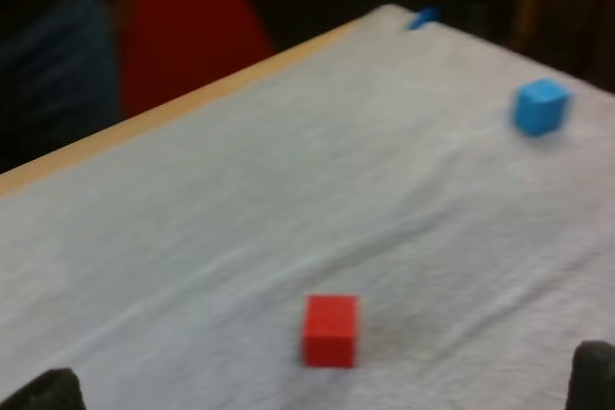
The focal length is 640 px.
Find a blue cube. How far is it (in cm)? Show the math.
Location: (541, 105)
Edges: (541, 79), (541, 136)
Span in pixels = 136 - 79 = 57 px
Physical span: about 5.8 cm
Distance from the camera = focal length * physical span / span in pixels = 640 * 5.8 / 57 = 65.1 cm
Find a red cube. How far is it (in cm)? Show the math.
Location: (329, 330)
Edges: (329, 295), (329, 367)
Span in pixels = 367 - 295 = 72 px
Physical span: about 5.4 cm
Distance from the camera = focal length * physical span / span in pixels = 640 * 5.4 / 72 = 48.0 cm
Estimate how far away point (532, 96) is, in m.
0.658
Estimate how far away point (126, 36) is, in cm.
102.8
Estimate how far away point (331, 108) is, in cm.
75.1
